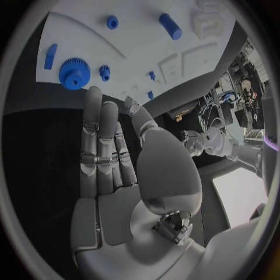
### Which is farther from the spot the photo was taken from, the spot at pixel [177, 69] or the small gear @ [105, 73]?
the spot at pixel [177, 69]

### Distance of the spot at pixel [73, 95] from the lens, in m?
0.150 meters

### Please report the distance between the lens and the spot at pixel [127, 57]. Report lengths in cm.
11.8 centimeters

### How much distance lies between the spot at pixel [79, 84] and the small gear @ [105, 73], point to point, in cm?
5.2 centimeters

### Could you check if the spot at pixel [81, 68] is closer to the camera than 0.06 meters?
no

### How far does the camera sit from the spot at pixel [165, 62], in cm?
14.8 centimeters

